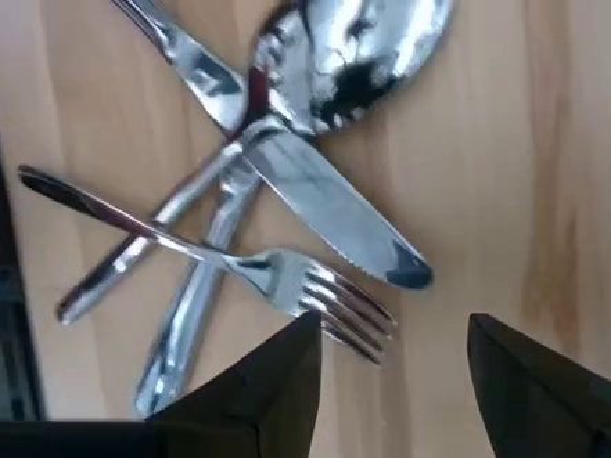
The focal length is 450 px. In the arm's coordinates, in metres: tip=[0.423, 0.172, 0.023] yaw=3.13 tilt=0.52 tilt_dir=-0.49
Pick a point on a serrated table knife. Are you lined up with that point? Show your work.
Serrated table knife: at (327, 194)
Where the gripper would land: (427, 308)
Gap right in the image ≈ -0.028 m
Gap up in the image ≈ 0.033 m
Image right, in the arm's axes = (cos(yaw), sin(yaw)) = (cos(3.13), sin(3.13)) = (-1.000, 0.012)
Image up, in the arm's axes = (-sin(yaw), cos(yaw)) = (-0.012, -1.000)
Move = gap right × image right + gap up × image up = -0.028 × (-1.000, 0.012) + 0.033 × (-0.012, -1.000) = (0.028, -0.033) m
Target = tip + move = (0.423, 0.172) + (0.028, -0.033) = (0.451, 0.139) m
Distance to move = √(0.028² + (-0.033)²) = 0.043 m
Lined up (within 0.02 m)? 0.043 ≥ 0.02, so no
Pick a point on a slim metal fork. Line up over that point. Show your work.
Slim metal fork: at (243, 263)
Where the gripper would land: (427, 308)
Gap right in the image ≈ -0.064 m
Gap up in the image ≈ 0.009 m
Image right, in the arm's axes = (cos(yaw), sin(yaw)) = (cos(3.13), sin(3.13)) = (-1.000, 0.012)
Image up, in the arm's axes = (-sin(yaw), cos(yaw)) = (-0.012, -1.000)
Move = gap right × image right + gap up × image up = -0.064 × (-1.000, 0.012) + 0.009 × (-0.012, -1.000) = (0.064, -0.010) m
Target = tip + move = (0.423, 0.172) + (0.064, -0.010) = (0.487, 0.162) m
Distance to move = √(0.064² + (-0.010)²) = 0.065 m
Already lined up (within 0.02 m)? 0.065 ≥ 0.02, so no
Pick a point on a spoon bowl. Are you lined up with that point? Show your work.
Spoon bowl: at (353, 56)
Where the gripper would land: (427, 308)
Gap right in the image ≈ -0.019 m
Gap up in the image ≈ 0.070 m
Image right, in the arm's axes = (cos(yaw), sin(yaw)) = (cos(3.13), sin(3.13)) = (-1.000, 0.012)
Image up, in the arm's axes = (-sin(yaw), cos(yaw)) = (-0.012, -1.000)
Move = gap right × image right + gap up × image up = -0.019 × (-1.000, 0.012) + 0.070 × (-0.012, -1.000) = (0.018, -0.070) m
Target = tip + move = (0.423, 0.172) + (0.018, -0.070) = (0.441, 0.102) m
Distance to move = √(0.018² + (-0.070)²) = 0.072 m
Lined up (within 0.02 m)? 0.072 ≥ 0.02, so no
